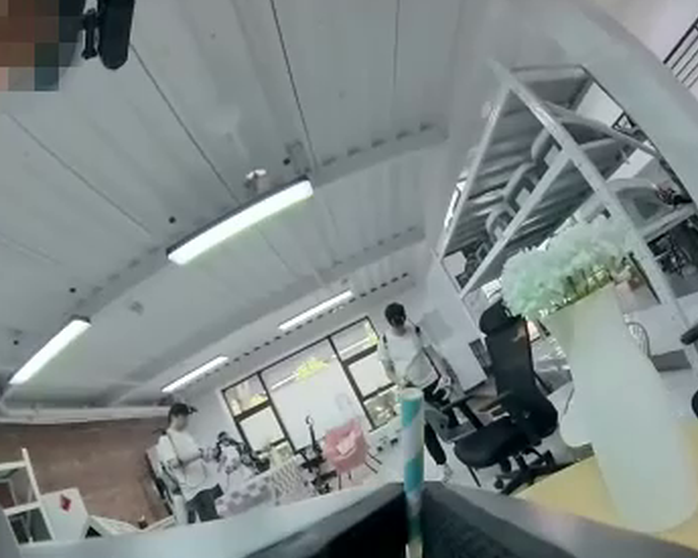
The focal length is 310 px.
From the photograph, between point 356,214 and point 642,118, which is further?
point 356,214

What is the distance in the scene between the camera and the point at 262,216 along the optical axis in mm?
2415

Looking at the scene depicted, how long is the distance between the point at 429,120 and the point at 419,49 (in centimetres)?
78.2

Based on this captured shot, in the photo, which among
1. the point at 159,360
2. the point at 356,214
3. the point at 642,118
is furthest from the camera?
the point at 159,360

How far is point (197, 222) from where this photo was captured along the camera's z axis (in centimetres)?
266.6

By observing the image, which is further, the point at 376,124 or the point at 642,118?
the point at 376,124

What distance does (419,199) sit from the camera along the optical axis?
3.879 metres

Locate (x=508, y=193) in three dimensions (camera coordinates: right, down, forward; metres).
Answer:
(0.915, -0.536, 1.653)

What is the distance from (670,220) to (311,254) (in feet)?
11.873

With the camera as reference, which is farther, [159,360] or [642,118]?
[159,360]

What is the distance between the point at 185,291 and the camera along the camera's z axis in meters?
3.436

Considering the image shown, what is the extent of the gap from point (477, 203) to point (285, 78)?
5.166 feet

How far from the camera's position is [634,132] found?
102.1 cm

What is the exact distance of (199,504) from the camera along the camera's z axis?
2330 mm

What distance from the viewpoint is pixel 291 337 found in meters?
4.685

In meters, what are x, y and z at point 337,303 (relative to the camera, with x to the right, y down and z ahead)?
(-0.173, 0.362, 4.653)

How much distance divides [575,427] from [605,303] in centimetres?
109.4

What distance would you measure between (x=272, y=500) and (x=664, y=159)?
3.461 m

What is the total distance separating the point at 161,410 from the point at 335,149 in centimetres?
483.3

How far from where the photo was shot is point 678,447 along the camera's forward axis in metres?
0.139

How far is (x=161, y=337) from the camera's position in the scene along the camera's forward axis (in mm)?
3989

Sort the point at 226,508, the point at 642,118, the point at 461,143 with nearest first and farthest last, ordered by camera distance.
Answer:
1. the point at 642,118
2. the point at 226,508
3. the point at 461,143

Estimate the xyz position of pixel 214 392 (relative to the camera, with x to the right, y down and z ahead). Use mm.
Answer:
(-2160, 1687, 4519)
